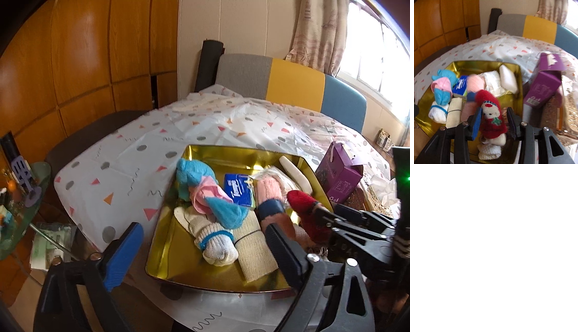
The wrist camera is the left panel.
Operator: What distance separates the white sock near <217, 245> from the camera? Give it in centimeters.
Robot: 16.8 centimeters.
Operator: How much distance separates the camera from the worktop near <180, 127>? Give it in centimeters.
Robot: 50.5 centimeters.
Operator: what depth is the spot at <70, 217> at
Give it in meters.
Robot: 0.256 meters.
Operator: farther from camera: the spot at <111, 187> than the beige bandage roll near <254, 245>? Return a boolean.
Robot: True
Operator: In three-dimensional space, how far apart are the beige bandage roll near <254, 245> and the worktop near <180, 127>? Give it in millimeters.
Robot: 434 millimeters.
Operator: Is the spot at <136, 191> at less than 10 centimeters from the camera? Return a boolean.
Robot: False
